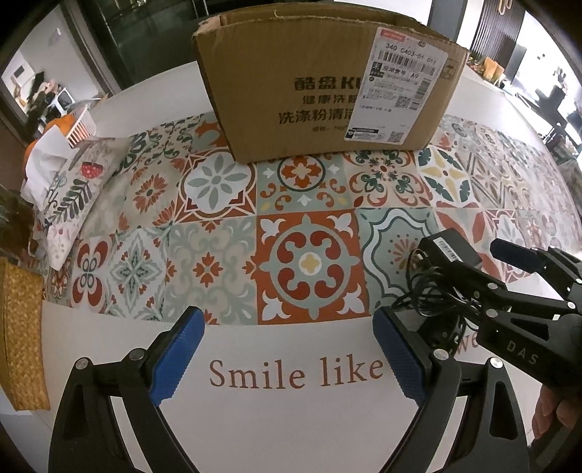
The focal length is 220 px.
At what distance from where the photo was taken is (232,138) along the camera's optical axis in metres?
0.190

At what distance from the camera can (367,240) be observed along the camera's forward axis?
0.196 m

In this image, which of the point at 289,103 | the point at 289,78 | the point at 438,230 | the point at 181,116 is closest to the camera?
the point at 289,78

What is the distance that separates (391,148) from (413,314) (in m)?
0.183

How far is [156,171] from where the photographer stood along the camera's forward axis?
0.247 metres

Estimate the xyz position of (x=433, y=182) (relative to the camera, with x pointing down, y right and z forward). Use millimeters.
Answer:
(-76, 170, 215)

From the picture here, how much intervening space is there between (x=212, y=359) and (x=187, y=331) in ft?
0.316

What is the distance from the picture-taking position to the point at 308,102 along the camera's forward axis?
16.1 cm

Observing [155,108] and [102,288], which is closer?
[102,288]

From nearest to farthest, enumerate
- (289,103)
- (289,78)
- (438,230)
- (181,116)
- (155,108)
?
(289,78), (289,103), (438,230), (181,116), (155,108)

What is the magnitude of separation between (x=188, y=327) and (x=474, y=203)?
1.035 feet

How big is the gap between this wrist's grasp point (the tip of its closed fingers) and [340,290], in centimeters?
6.8

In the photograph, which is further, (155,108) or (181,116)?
(155,108)

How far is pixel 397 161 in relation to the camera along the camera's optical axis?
227mm

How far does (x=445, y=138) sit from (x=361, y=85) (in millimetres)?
199

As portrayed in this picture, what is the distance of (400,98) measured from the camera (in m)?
0.155

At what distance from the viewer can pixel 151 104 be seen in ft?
1.061

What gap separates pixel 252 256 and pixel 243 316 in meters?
0.054

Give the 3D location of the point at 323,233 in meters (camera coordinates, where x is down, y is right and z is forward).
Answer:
(-0.013, 0.031, 0.201)

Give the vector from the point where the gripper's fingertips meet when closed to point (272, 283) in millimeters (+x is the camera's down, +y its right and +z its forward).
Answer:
(-4, -13, 58)

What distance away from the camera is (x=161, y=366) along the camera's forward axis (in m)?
0.065

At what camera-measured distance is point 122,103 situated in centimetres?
35.9

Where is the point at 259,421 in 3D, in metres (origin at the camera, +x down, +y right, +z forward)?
(0.148, -0.025, 0.148)

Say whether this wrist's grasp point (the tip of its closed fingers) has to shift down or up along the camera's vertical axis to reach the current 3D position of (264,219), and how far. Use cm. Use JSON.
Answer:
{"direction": "up", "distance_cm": 6.1}

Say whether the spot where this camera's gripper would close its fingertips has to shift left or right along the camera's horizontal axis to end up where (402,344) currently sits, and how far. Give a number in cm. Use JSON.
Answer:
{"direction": "right", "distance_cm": 4.8}

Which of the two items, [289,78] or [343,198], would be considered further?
[343,198]

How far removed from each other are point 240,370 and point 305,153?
0.220m
